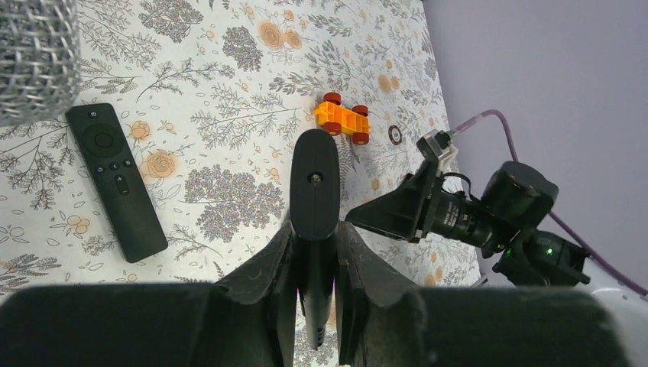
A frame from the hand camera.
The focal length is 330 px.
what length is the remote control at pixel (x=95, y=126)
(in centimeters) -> Around 14.9 cm long.
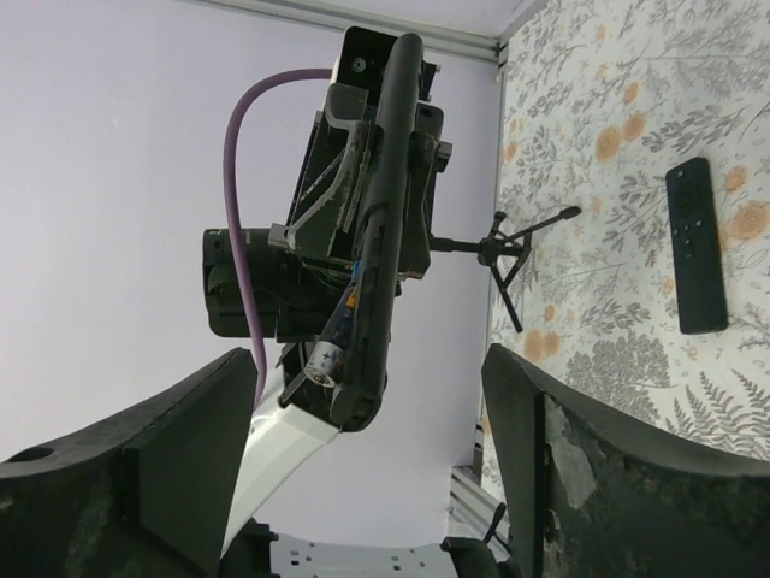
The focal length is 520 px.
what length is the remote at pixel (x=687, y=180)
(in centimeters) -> Around 14.9 cm long.
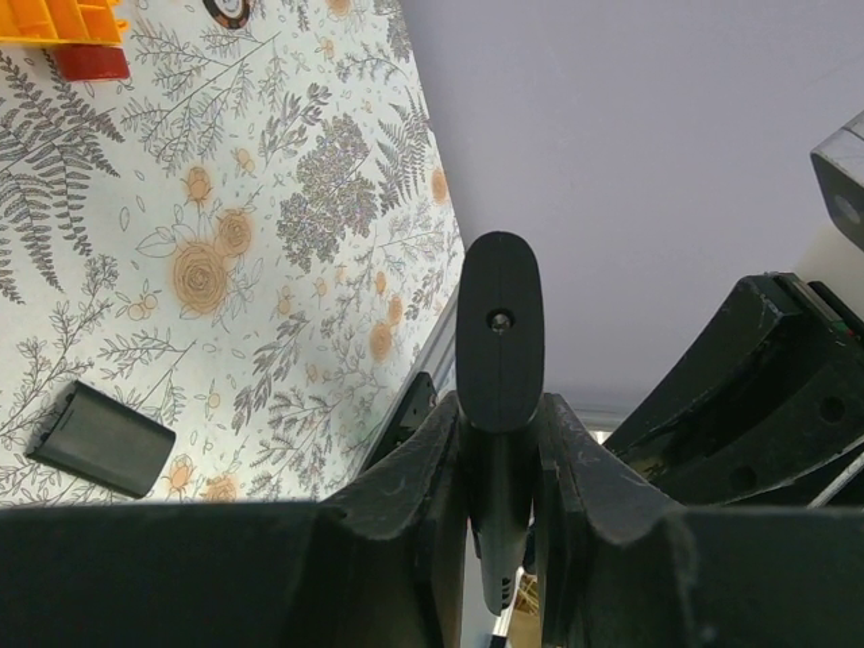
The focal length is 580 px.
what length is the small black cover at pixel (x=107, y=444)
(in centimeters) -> Around 5.8 cm long.
